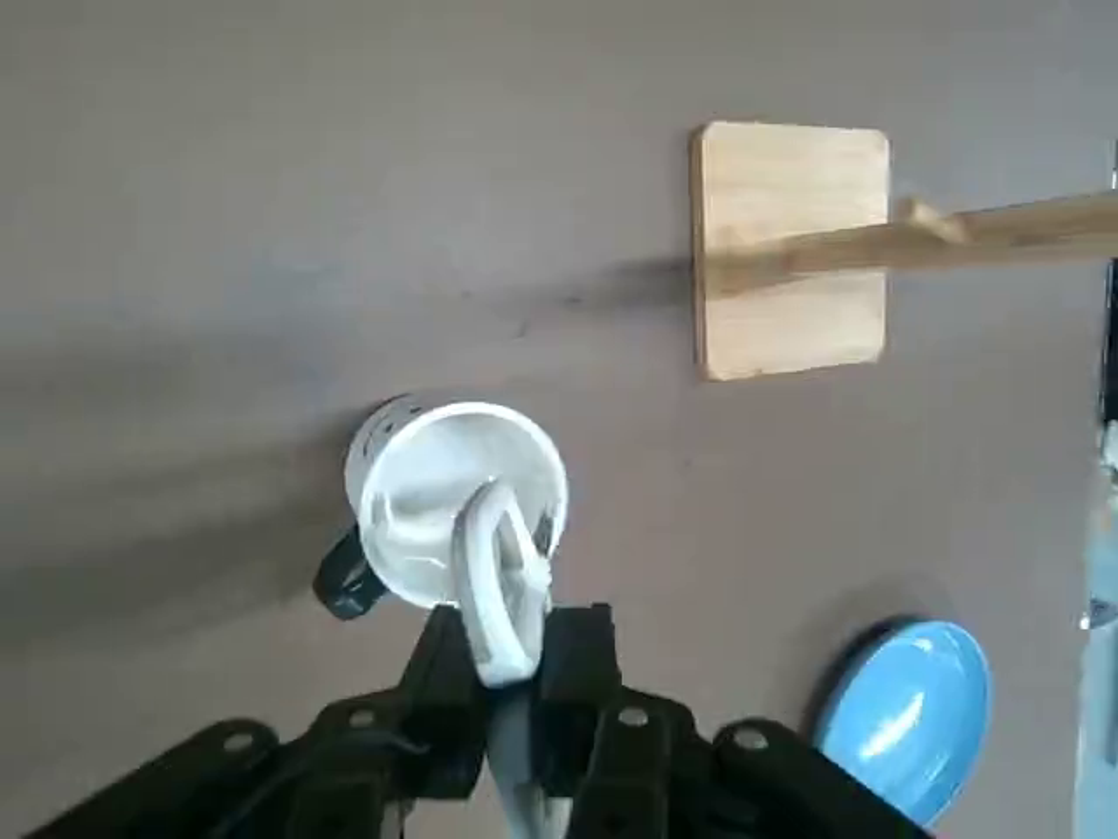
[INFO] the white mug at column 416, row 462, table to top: 8.7 cm.
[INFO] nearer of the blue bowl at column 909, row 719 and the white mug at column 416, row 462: The white mug.
